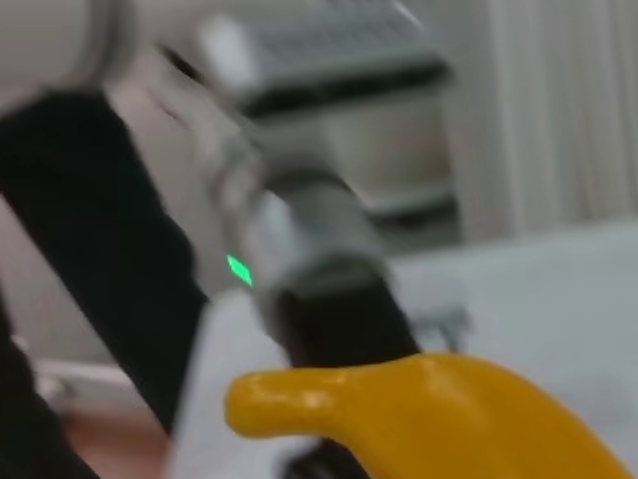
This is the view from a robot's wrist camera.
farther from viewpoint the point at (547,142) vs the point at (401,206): point at (401,206)
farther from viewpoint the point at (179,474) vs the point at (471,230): point at (471,230)
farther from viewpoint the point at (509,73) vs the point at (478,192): point at (478,192)
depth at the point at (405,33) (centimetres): 42
